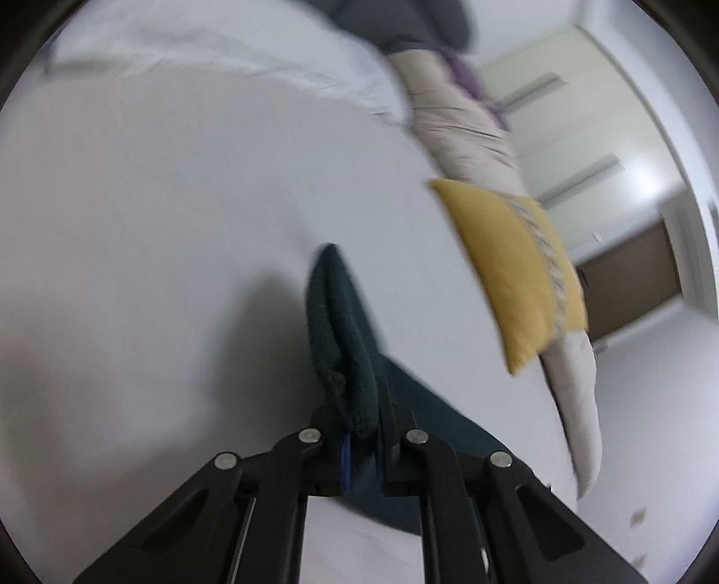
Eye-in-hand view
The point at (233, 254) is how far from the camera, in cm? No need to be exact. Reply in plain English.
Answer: The z-distance from the camera to the point at (233, 254) is 15 cm.
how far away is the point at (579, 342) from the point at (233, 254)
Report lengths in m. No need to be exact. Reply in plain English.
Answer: A string stretched from the point at (233, 254) to the point at (579, 342) would measure 1.23 m.
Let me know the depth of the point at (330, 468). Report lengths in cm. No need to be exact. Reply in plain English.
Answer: The point at (330, 468) appears at a camera distance of 7 cm.
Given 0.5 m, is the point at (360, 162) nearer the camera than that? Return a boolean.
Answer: True
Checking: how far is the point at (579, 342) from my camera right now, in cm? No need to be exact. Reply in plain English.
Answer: Measured from the camera, the point at (579, 342) is 87 cm away.
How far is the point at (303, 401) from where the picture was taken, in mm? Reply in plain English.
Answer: The distance from the camera to the point at (303, 401) is 141 mm.
